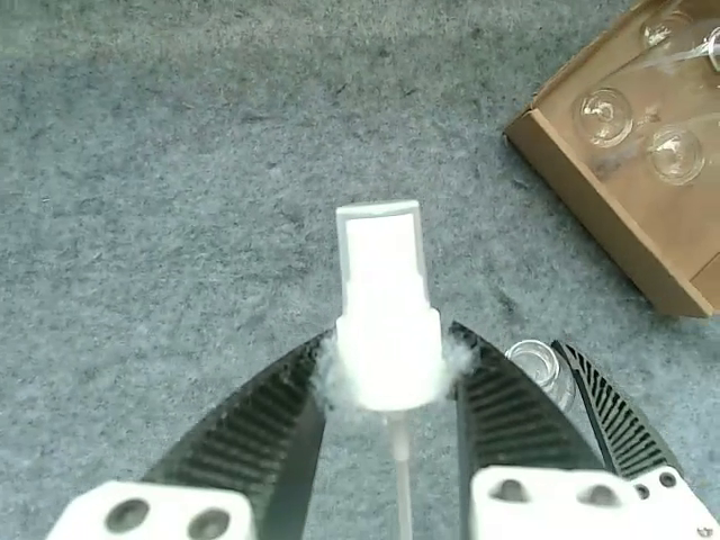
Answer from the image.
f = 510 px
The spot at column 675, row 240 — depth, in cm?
32.1 centimeters
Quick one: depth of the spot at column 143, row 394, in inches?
11.1 inches
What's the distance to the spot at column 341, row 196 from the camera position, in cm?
29.8 centimeters
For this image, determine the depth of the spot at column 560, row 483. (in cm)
7.7 centimeters
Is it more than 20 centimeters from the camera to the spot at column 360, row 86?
Yes
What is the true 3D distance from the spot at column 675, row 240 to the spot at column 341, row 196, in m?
0.212 meters
